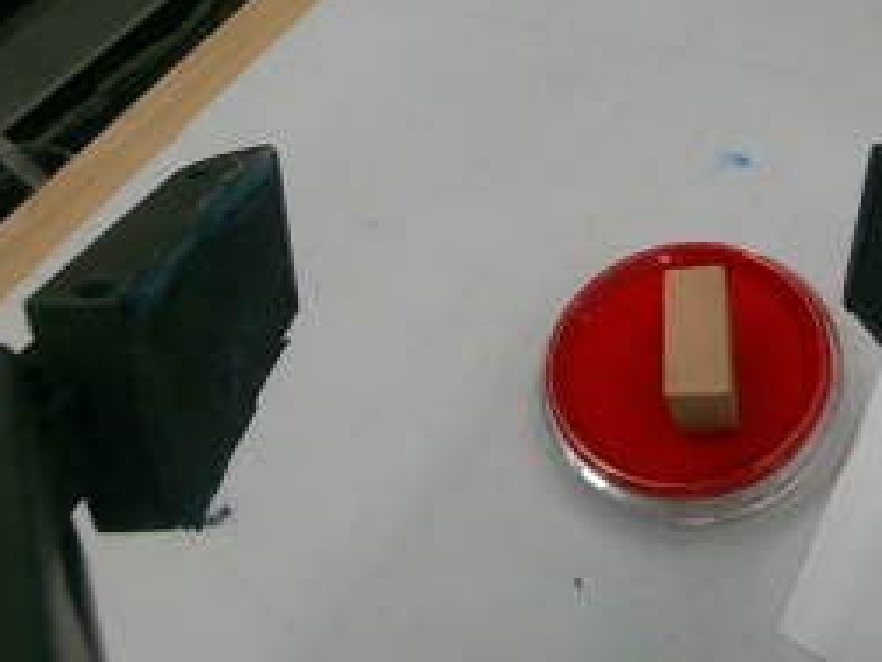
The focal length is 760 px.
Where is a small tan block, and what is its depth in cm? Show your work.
Position in the image: (698, 390)
Edges: (700, 267), (700, 432)
Apparent size = 432 − 267 = 165 px
Real size ≈ 4.0 cm
Distance = focal length × real size / apparent size = 760 × 4.0 / 165 = 18.4 cm
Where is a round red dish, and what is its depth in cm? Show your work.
Position in the image: (652, 460)
Edges: (547, 373), (834, 373)
Apparent size = 834 − 547 = 287 px
Real size ≈ 7.5 cm
Distance = focal length × real size / apparent size = 760 × 7.5 / 287 = 19.9 cm
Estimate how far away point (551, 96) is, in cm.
30.8
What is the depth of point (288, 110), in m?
0.36
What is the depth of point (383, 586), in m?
0.20
